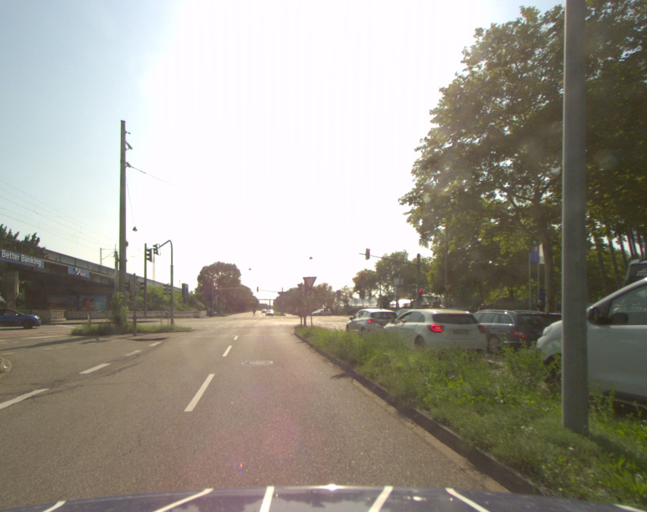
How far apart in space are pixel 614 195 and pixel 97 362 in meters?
23.3

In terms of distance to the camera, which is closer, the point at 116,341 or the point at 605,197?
the point at 116,341

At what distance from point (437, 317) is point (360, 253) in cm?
1712

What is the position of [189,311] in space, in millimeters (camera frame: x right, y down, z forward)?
(-23128, 9301, 55889)

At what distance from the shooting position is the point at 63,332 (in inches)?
767

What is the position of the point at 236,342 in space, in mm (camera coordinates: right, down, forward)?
(-4157, 4039, 15587)

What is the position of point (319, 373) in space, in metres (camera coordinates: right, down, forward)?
(-0.15, 2.97, 8.53)

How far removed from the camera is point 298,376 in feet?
26.5

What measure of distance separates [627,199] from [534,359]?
67.4 ft

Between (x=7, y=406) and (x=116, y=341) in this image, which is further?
(x=116, y=341)

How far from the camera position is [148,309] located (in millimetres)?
53076

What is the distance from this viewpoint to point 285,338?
692 inches

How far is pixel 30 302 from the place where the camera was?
133 ft

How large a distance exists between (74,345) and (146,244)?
41.5 meters

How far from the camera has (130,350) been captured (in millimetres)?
12551

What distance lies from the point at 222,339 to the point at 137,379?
921 centimetres

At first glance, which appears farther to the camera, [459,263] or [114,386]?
[459,263]

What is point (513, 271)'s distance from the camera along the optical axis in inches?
1923

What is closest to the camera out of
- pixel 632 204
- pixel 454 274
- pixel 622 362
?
pixel 622 362

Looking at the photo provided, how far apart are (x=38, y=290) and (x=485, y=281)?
216 feet

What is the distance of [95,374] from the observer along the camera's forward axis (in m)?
7.86

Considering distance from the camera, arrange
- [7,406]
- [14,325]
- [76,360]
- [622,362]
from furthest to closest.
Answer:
[14,325] → [76,360] → [7,406] → [622,362]

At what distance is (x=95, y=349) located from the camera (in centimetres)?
1292
